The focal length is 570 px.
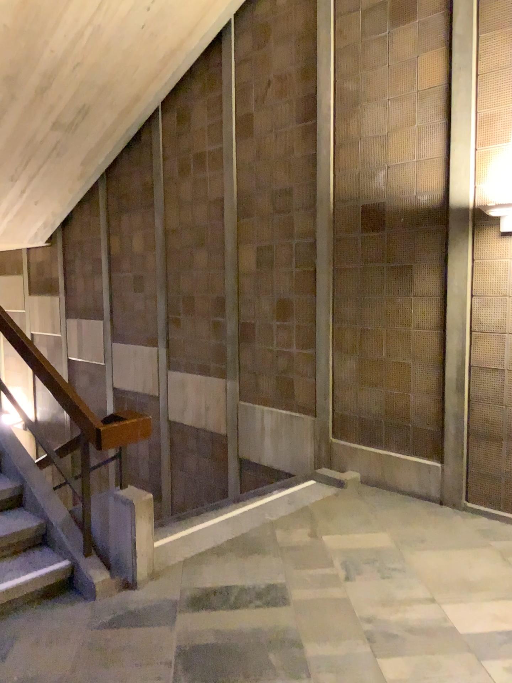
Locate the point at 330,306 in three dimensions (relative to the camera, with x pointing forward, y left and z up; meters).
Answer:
(4.97, -0.66, 0.24)

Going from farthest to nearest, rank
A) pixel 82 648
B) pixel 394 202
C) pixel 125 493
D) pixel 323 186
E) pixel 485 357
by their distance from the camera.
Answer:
pixel 323 186
pixel 394 202
pixel 485 357
pixel 125 493
pixel 82 648

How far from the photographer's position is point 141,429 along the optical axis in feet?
10.5

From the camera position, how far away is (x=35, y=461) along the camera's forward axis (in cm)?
345

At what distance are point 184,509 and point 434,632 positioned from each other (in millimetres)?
2677

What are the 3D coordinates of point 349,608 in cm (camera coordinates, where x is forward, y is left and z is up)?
(293, -49, -141)

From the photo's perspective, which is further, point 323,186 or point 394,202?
point 323,186

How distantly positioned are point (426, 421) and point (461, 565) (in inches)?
49.6

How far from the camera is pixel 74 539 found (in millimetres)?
3277

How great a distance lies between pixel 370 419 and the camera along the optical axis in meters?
4.76

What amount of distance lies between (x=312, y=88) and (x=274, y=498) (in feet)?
11.4

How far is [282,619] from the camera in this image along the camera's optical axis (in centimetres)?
284

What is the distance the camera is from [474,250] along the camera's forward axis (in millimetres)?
4047

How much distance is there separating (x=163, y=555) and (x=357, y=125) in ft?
11.7

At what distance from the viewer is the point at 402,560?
3.43 meters

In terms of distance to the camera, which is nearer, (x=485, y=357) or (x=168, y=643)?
(x=168, y=643)

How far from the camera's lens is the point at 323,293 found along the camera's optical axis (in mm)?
4961

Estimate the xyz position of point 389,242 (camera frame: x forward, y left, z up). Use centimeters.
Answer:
(452, -107, 73)

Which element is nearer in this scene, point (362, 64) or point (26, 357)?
point (26, 357)

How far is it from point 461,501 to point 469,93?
292 centimetres

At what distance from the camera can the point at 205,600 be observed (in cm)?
301

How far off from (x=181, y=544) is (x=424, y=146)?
3.28 metres

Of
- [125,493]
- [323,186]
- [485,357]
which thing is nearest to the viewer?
[125,493]
